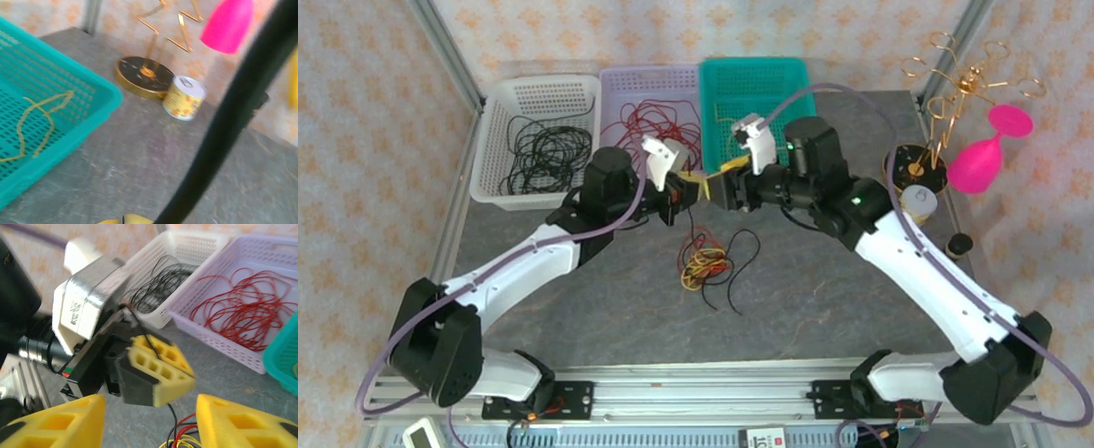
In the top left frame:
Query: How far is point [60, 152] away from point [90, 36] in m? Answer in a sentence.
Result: Measured in 3D, the distance from point [60, 152] to point [90, 36] is 0.544m.
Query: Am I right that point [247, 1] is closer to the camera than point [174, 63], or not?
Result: Yes
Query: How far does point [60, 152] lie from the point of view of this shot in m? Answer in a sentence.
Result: Point [60, 152] sits 0.270m from the camera.
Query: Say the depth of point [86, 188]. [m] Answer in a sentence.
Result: Looking through the camera, point [86, 188] is about 0.367m away.
